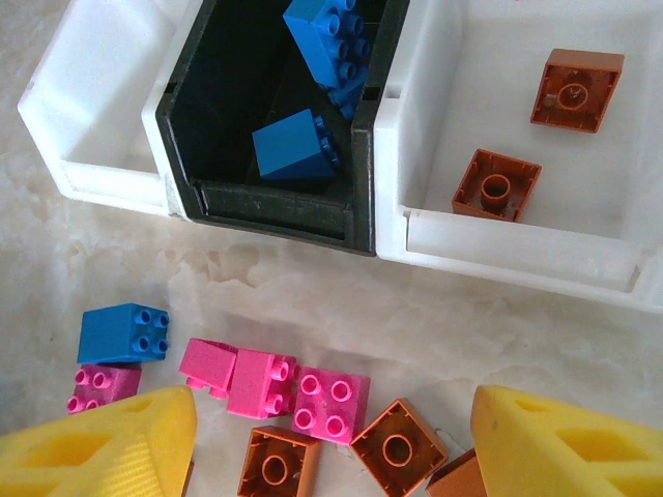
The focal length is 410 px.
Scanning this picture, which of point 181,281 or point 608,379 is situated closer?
point 608,379

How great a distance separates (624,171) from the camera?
0.656ft

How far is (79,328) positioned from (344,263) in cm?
20.3

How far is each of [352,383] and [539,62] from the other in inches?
8.11

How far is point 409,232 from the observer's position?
185mm

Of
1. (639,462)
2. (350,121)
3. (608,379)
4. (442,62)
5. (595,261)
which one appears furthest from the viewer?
(350,121)

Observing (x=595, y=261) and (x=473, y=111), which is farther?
(x=473, y=111)

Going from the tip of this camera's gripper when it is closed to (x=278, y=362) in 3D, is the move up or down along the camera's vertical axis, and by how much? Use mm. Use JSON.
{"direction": "down", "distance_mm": 20}

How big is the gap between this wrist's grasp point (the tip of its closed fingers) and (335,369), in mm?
131

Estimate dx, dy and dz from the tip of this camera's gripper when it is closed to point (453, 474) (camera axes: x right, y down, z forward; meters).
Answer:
(0.048, 0.053, 0.067)

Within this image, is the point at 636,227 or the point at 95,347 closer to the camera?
the point at 636,227

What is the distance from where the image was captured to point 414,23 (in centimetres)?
17.3

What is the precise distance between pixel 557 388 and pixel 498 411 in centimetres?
13.0

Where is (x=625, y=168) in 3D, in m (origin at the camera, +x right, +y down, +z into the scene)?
(0.146, -0.042, 0.200)

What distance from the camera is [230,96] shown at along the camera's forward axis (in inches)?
9.69

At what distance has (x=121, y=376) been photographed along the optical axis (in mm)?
246

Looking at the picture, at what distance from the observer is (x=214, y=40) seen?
8.93 inches

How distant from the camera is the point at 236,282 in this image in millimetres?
259

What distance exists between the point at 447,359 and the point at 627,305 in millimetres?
81

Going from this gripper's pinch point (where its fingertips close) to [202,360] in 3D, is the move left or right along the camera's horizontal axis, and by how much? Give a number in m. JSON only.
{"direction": "left", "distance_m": 0.069}

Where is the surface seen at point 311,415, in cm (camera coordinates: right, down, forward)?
(-1.0, 7.7, 19.3)

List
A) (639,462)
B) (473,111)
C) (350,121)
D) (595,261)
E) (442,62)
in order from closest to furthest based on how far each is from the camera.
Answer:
1. (639,462)
2. (595,261)
3. (442,62)
4. (473,111)
5. (350,121)

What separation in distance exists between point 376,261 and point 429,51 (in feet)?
0.358

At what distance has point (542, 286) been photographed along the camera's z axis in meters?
0.172

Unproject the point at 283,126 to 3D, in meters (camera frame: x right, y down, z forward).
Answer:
(-0.028, -0.073, 0.237)

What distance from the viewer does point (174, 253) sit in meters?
0.282
